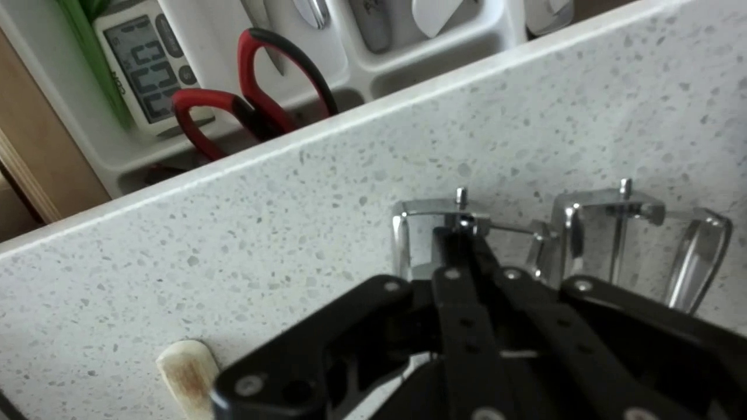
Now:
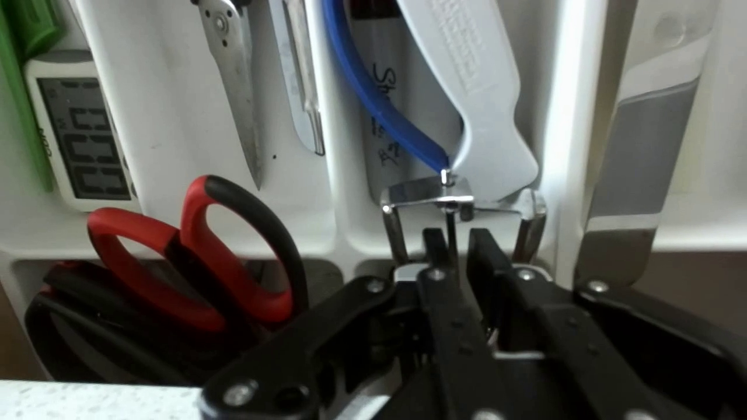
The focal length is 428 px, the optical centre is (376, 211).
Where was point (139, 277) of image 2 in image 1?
[215, 151]
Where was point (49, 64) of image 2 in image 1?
[110, 16]
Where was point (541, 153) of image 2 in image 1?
out of view
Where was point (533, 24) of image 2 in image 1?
out of view
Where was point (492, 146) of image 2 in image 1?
out of view
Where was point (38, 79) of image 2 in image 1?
[104, 32]
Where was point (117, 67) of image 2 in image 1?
out of view
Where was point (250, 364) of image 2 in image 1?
on the gripper
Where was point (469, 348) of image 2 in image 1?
on the gripper
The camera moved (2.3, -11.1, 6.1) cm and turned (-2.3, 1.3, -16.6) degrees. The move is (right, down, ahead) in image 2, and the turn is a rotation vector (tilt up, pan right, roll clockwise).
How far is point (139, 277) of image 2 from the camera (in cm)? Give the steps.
Same point in image 1: (215, 151)
Lens distortion: small
Corrected for the turn = (215, 151) rotated by (2.3, -1.3, 16.6) degrees = (229, 87)
Shift in y = 87 - 277 = -190 px
Pixels from centre = 87 - 211 = -124 px
Depth = (focal length · move down - pixels from centre · move ahead) / shift = (428 · (-11.1) - (-124) · 6.1) / (-190) = (-4750.8 - (-756.4)) / (-190) = -3994.4 / (-190) = 21.0 cm
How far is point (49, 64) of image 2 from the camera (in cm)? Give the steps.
Same point in image 1: (110, 16)
Lens distortion: small
Corrected for the turn = (110, 16) rotated by (2.3, -1.3, 16.6) degrees = (162, -80)
Shift in y = -80 - 64 = -144 px
Pixels from centre = -80 - 211 = -291 px
Depth = (focal length · move down - pixels from centre · move ahead) / shift = (428 · (-11.1) - (-291) · 6.1) / (-144) = (-4750.8 - (-1775.1)) / (-144) = -2975.7 / (-144) = 20.7 cm
